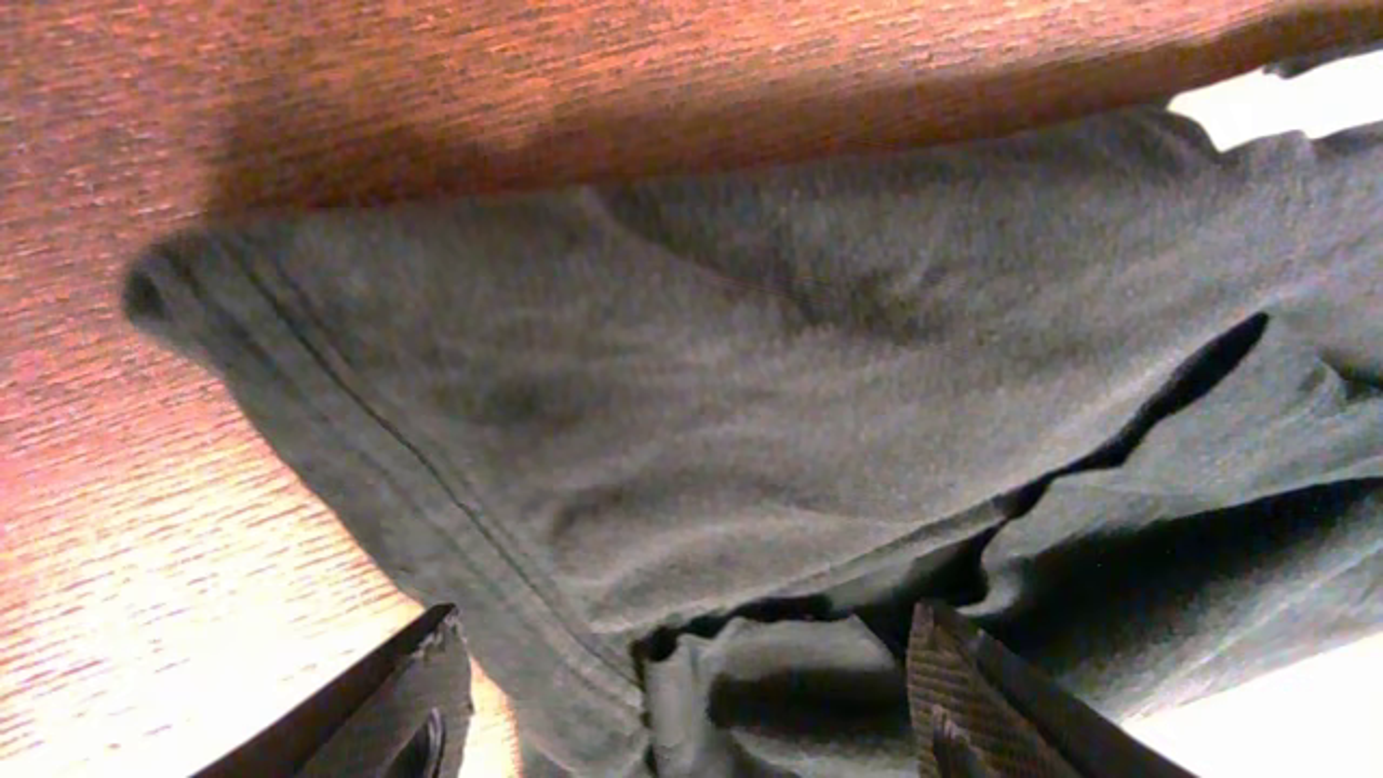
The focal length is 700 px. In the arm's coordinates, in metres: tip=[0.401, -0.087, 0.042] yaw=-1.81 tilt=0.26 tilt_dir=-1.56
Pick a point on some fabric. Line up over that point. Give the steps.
Fabric: pixel (688, 413)
Going straight down, the gripper lands at: (630, 470)
Gap right in the picture ~ 0.012 m
Gap up in the picture ~ 0.011 m
Picture right, in the arm's axes = (cos(yaw), sin(yaw)) = (cos(-1.81), sin(-1.81)) = (-0.237, -0.972)
Picture up, in the arm's axes = (-sin(yaw), cos(yaw)) = (0.972, -0.237)
Move = gap right * picture right + gap up * picture up = 0.012 * (-0.237, -0.972) + 0.011 * (0.972, -0.237) = (0.008, -0.014) m
New position = tip + move = (0.401, -0.087) + (0.008, -0.014) = (0.409, -0.101) m
Length of the move = sqrt(0.008**2 + (-0.014)**2) = 0.016 m
Lined up before moving (within 0.02 m)? 0.016 < 0.02, so yes
